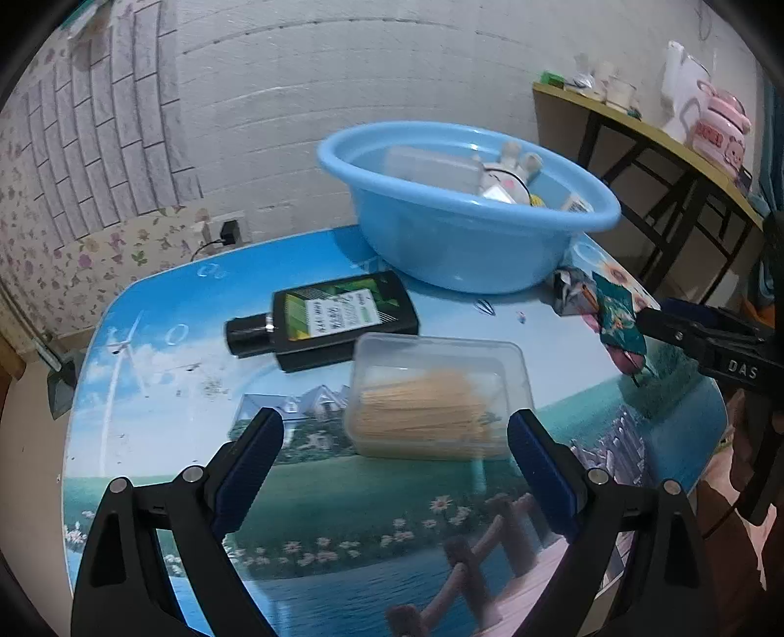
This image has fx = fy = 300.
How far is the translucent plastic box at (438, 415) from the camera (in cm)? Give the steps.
True size: about 6.2 cm
Edge pixels: (436, 458), (444, 338)
Apparent size = sqrt((444 - 436)^2 + (458 - 338)^2) = 120 px
Distance = focal length * true size / apparent size = 300 * 6.2 / 120 = 15.5 cm
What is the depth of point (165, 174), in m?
0.521
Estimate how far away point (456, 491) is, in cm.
13.2
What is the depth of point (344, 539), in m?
0.114
